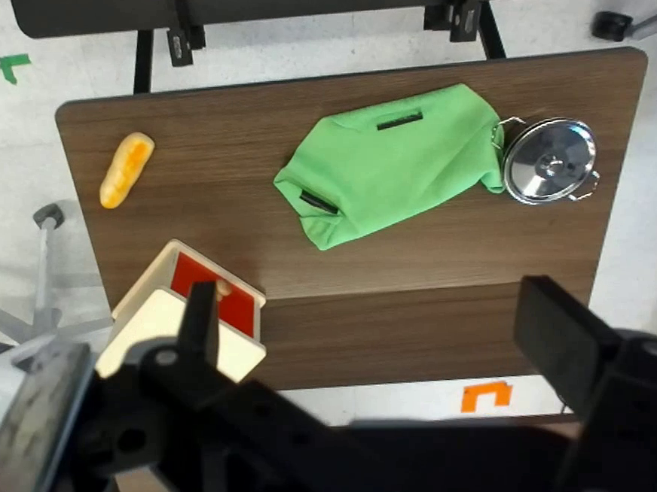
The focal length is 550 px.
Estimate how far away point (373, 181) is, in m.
0.62
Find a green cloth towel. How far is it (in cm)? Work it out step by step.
Pixel: (388, 156)
Endpoints: (285, 196), (497, 127)
Apparent size = √((497 - 285)² + (196 - 127)²) = 223 px
Actual size ≈ 24.2 cm
Depth = focal length × actual size / apparent size = 550 × 24.2 / 223 = 59.7 cm
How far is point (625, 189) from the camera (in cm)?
141.7
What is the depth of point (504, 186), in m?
0.61
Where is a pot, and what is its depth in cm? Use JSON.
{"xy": [549, 153], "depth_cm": 57.2}
